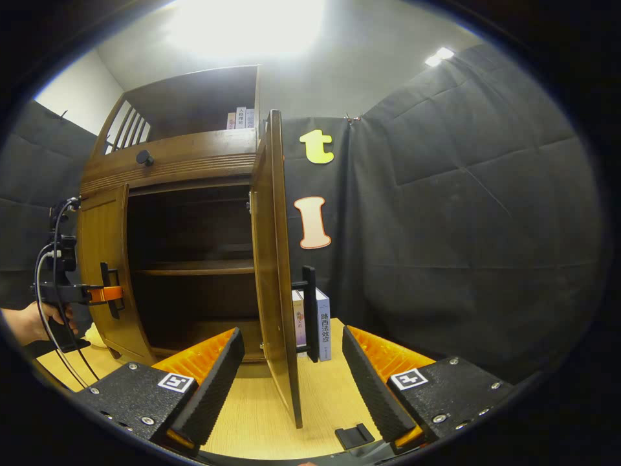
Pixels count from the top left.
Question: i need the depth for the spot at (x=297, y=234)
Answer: 47.4in

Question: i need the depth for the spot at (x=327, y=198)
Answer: 48.7in

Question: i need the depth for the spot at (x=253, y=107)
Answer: 27.5in

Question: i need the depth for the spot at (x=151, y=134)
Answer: 26.7in

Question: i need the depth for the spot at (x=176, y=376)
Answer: 2.2in

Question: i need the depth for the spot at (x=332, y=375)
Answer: 18.4in

